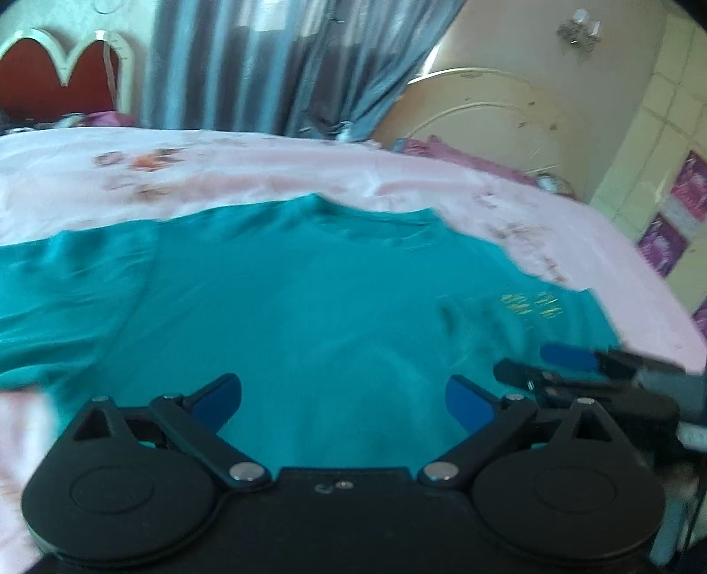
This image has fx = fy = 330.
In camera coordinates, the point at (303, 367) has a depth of 8.4 in.
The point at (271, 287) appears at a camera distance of 10.1 in.
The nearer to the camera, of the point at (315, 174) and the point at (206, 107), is the point at (315, 174).
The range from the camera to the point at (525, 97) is 57.0 in.
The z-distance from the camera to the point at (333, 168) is 17.6 in.
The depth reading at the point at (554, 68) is 51.6 in.
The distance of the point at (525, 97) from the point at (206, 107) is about 68.4 in.
